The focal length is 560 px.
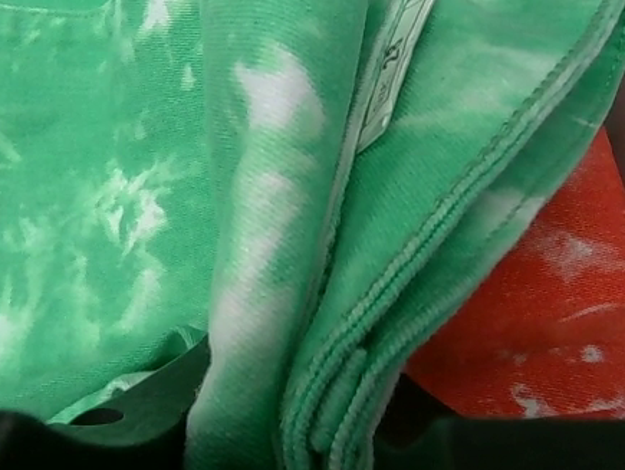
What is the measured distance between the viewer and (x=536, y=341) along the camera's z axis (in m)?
0.128

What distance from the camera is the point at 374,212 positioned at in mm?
83

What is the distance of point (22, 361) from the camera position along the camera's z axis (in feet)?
0.565

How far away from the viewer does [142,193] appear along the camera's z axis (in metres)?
0.179

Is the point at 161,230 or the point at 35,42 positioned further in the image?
the point at 35,42

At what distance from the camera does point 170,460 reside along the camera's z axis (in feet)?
0.214

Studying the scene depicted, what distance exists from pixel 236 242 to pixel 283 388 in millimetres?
22

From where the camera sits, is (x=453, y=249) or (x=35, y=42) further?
(x=35, y=42)

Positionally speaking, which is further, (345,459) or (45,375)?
(45,375)

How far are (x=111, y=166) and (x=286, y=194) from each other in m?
0.128

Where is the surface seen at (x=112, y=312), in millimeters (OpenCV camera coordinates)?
(-61, 24, 170)

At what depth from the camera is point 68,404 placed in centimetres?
16.0

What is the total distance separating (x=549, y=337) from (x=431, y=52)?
73 millimetres

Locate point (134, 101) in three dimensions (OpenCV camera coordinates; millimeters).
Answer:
(-59, -44, 187)

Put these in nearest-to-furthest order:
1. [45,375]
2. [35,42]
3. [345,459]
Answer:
1. [345,459]
2. [45,375]
3. [35,42]

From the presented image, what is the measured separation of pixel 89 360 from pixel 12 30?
12.8 centimetres

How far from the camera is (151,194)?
177mm

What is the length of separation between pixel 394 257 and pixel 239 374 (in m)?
0.026

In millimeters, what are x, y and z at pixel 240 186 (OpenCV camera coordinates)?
(-10, -7, 81)

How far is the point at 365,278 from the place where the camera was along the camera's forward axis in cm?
7.7

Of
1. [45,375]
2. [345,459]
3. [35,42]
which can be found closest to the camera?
[345,459]

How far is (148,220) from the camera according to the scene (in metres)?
0.175

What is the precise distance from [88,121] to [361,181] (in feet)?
0.471
